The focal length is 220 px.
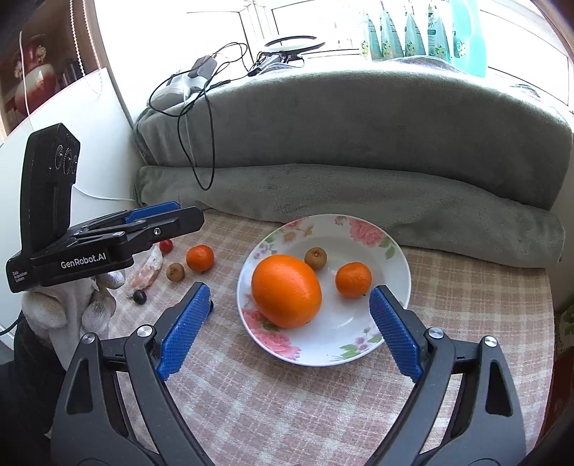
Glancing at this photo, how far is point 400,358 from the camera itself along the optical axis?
68 mm

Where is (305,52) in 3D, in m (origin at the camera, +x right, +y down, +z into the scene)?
(0.054, -0.553, 0.543)

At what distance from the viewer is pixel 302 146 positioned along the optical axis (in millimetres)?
285

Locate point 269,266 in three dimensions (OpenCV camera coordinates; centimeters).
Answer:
(-1.7, 3.6, 19.8)

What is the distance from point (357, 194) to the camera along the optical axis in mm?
264

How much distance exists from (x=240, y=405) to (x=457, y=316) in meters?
0.241

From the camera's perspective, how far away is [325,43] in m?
0.551

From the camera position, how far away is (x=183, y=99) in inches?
13.85

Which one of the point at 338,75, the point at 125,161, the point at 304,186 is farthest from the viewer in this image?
the point at 125,161

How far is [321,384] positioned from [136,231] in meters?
0.199

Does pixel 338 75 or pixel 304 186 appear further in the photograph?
pixel 304 186

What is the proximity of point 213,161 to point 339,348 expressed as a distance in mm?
326

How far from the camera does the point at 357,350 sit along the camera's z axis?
0.516 ft

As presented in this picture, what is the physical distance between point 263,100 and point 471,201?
287 mm

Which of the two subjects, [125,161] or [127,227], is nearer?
[127,227]

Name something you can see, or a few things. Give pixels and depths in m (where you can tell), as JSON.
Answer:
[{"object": "folded grey blanket", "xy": [359, 143], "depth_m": 0.247}, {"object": "bowl", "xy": [400, 258], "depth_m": 0.208}, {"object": "tomato", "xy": [166, 246]}, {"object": "brown fruit", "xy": [316, 258], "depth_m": 0.245}, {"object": "dark fruit", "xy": [139, 296], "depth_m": 0.272}, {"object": "small orange", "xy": [353, 280], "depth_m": 0.201}]

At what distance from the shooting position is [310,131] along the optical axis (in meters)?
0.264

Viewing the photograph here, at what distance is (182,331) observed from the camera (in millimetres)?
77
